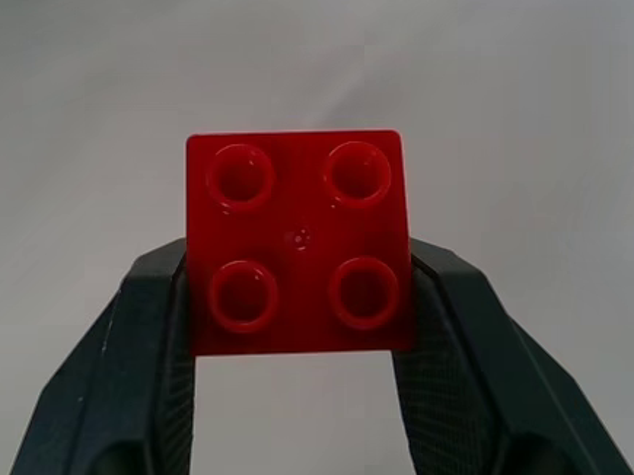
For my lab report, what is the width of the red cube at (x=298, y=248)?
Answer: Probably around 0.03 m.
